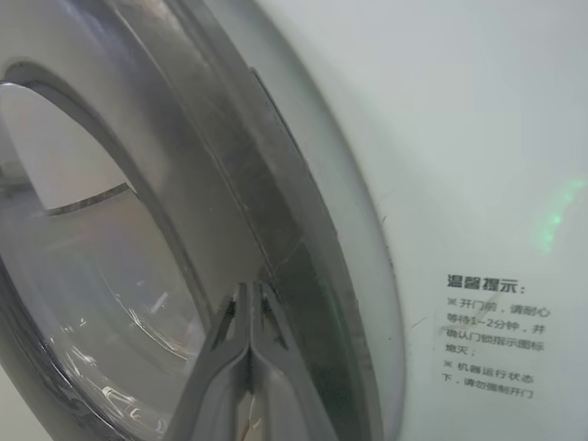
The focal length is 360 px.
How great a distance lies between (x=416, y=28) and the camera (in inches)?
3.90

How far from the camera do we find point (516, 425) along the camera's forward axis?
122mm

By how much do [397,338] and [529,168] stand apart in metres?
0.062

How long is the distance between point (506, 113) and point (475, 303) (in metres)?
0.054

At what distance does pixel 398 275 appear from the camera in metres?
0.116

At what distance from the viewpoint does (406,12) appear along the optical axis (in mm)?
98

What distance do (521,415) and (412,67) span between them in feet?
0.363

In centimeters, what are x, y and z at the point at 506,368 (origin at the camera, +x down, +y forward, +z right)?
(4.5, 11.7, 6.4)

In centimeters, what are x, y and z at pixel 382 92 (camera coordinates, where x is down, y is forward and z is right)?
(-3.6, 10.7, 2.4)

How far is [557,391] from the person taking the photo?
0.373 ft

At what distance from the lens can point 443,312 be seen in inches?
4.73

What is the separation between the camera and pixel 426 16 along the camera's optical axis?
0.097 m

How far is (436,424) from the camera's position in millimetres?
136

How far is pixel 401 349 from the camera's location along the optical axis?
0.412 ft

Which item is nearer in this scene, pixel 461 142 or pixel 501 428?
pixel 461 142

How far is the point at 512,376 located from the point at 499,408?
14mm

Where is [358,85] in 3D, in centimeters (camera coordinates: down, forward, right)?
(-3.8, 10.8, 1.8)

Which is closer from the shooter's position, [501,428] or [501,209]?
[501,209]

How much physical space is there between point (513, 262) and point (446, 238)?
17 mm

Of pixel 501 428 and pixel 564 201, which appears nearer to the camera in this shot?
pixel 564 201
